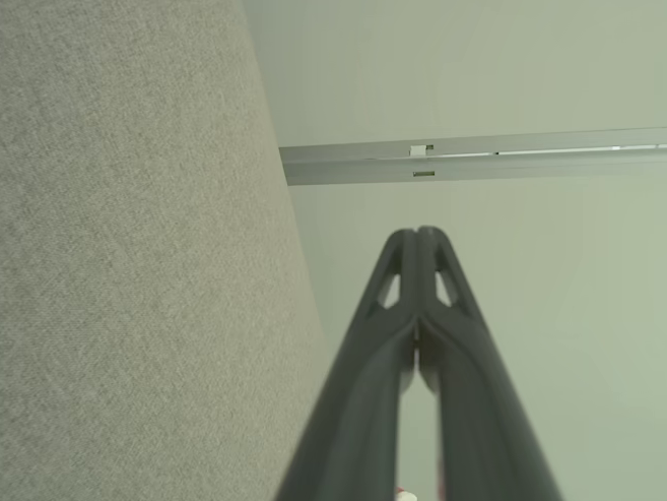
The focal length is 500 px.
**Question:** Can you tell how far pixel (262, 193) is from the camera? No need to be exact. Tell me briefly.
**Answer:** It's about 16 in away.

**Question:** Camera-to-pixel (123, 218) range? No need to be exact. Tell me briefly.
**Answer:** Pixel (123, 218) sits about 9 in away.

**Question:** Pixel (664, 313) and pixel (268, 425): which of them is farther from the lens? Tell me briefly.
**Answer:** The farther one is pixel (664, 313).

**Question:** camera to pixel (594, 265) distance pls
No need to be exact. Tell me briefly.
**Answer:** It's roughly 31 in from the lens.

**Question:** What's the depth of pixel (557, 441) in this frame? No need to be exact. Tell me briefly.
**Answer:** Looks like 40 in.

